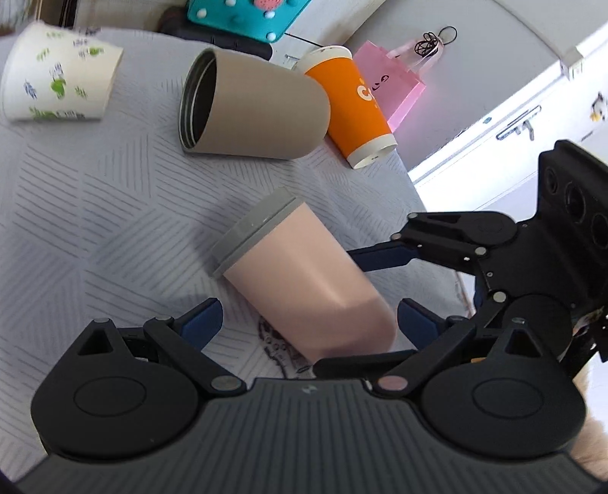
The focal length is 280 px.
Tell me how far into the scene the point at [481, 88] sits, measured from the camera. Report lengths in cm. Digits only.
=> 64.0
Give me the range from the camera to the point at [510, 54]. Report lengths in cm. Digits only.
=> 53.1
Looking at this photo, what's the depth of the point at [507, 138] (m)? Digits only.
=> 0.779
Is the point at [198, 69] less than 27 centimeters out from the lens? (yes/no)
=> Yes
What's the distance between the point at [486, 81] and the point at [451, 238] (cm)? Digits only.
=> 80.3
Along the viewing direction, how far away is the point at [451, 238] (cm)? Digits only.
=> 17.7
